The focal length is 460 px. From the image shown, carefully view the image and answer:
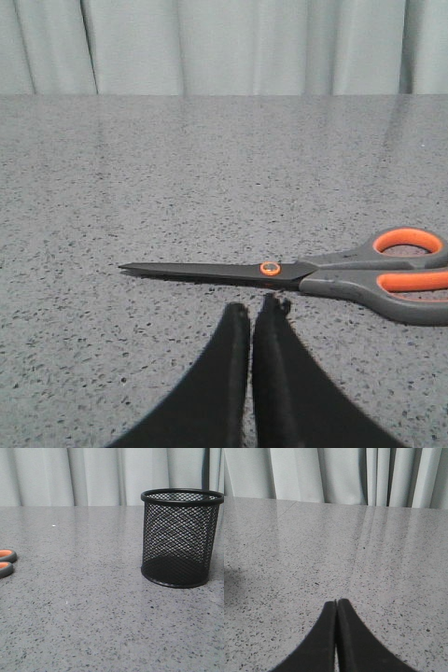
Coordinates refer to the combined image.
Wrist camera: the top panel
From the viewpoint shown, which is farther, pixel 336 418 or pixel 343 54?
pixel 343 54

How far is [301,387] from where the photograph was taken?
0.077 meters

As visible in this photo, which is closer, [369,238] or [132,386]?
[132,386]

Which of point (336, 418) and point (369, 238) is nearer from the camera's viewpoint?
point (336, 418)

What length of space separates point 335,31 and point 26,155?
398 millimetres

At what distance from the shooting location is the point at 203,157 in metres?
0.405

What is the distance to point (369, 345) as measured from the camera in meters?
0.209

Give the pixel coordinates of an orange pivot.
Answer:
[271,269]

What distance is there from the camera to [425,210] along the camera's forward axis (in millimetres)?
323

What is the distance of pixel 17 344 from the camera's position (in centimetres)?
21.2

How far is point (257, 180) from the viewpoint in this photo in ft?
1.195

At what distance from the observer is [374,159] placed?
406 mm

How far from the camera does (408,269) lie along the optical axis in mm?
250

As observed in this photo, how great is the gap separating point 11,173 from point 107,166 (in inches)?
2.76

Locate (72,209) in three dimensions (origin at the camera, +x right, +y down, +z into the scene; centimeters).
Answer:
(-10.3, -1.0, 32.1)

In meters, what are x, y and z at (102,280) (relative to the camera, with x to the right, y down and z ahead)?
(-0.064, 0.030, 0.252)

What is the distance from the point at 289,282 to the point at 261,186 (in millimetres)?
128

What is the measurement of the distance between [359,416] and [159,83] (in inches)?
21.51
